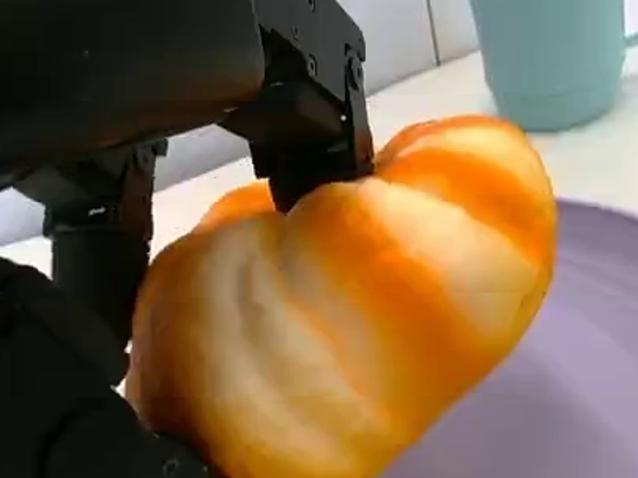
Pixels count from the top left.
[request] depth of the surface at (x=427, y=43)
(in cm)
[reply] 51.4 centimeters
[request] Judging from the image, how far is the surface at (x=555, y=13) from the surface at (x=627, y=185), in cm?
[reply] 9.9 centimeters
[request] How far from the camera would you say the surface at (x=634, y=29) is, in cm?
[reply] 47.5 centimeters
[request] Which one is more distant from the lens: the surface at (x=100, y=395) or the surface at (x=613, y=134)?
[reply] the surface at (x=613, y=134)
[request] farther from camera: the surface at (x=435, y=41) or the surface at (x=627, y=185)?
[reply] the surface at (x=435, y=41)
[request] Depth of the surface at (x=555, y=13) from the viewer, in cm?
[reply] 33.3 centimeters
